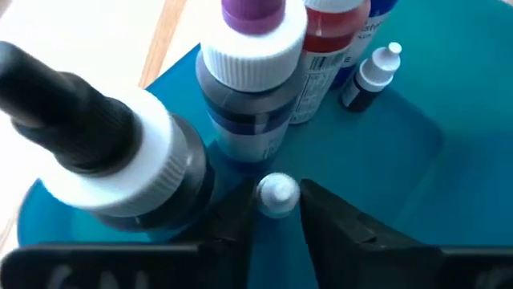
- From which side should air be blown at the small dropper bottle at (373, 77) to move it away from the photo's middle, left or right?
- left
- Imagine a barrier running down the left edge of the frame. Which would be nearer to it sideways, the white cap at (278, 187) or the small dropper bottle at (373, 77)?
- the white cap
